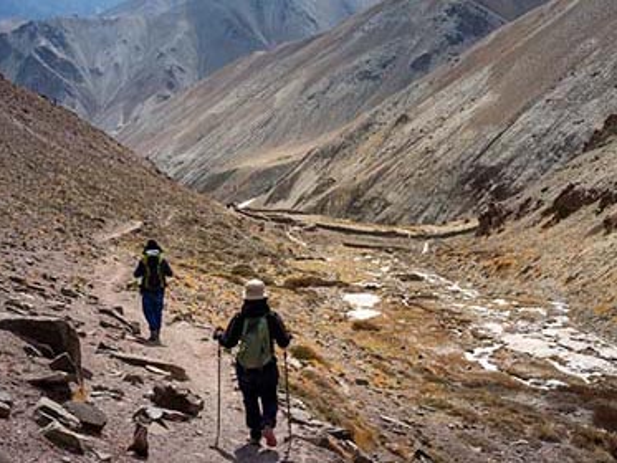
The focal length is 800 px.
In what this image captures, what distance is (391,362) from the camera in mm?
23322

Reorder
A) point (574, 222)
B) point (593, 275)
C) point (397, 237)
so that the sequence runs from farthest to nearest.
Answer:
1. point (397, 237)
2. point (574, 222)
3. point (593, 275)

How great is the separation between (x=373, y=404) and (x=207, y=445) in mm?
7088

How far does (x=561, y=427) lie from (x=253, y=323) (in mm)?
10813

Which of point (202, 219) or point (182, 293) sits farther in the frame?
point (202, 219)

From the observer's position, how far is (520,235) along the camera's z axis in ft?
166

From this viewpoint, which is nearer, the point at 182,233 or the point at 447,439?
the point at 447,439

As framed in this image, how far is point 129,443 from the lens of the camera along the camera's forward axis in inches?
379

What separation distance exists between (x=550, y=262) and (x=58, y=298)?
28.4 metres

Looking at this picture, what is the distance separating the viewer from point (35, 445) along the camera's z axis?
27.8ft

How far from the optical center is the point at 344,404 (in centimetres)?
1549

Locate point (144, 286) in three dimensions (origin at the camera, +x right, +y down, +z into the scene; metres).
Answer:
(-3.43, 1.16, 16.67)

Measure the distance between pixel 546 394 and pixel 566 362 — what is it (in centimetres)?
390

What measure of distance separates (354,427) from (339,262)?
39.1m

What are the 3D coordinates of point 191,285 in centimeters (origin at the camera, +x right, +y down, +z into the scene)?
(-435, 199, 2950)

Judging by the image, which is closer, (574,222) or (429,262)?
(574,222)

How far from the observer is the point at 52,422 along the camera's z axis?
353 inches

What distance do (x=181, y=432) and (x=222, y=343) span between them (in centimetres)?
140

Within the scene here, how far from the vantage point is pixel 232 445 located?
1076 centimetres

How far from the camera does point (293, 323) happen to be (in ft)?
87.4

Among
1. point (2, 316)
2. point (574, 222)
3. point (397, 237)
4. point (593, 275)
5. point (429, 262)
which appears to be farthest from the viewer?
point (397, 237)

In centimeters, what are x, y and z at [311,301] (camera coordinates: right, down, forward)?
(14, 302, 3429)

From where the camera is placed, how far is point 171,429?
10.8m
